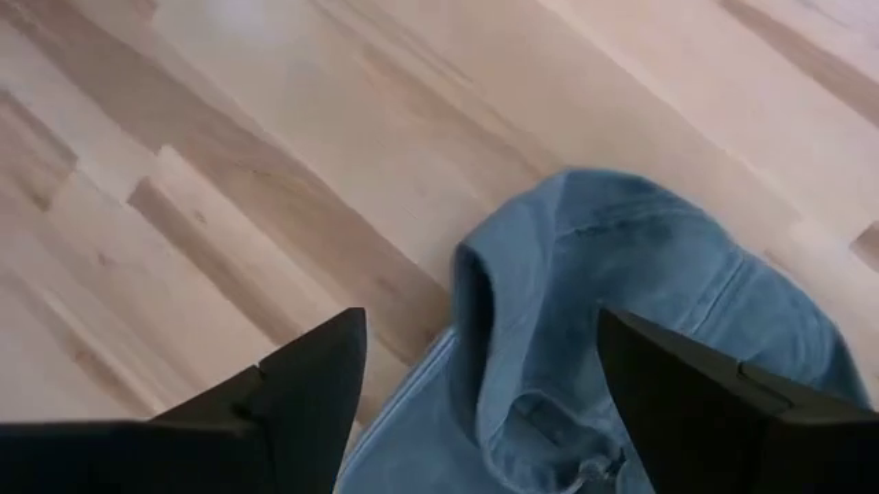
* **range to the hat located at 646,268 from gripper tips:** 11 cm.
